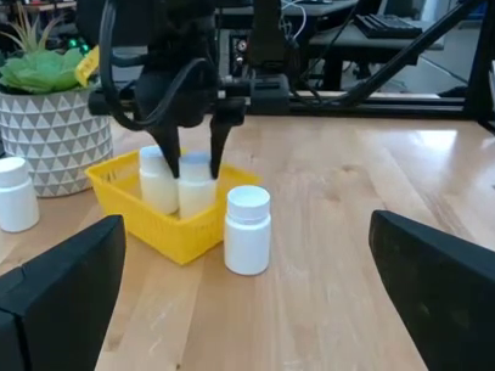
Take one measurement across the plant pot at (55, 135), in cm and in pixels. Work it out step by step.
True size ~ 12.1 cm
Opposite edges: (4, 146), (109, 127)
Size in pixels = sqrt((109 - 4)**2 + (146 - 127)**2) = 107 px
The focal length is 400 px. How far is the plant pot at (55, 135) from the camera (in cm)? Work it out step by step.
Distance from the camera = focal length * true size / size in pixels = 400 * 12.1 / 107 = 45.2 cm
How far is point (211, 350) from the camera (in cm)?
27.3
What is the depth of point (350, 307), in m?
0.304
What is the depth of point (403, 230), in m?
0.090
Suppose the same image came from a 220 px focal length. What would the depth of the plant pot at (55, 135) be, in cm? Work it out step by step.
Distance from the camera = focal length * true size / size in pixels = 220 * 12.1 / 107 = 24.9 cm
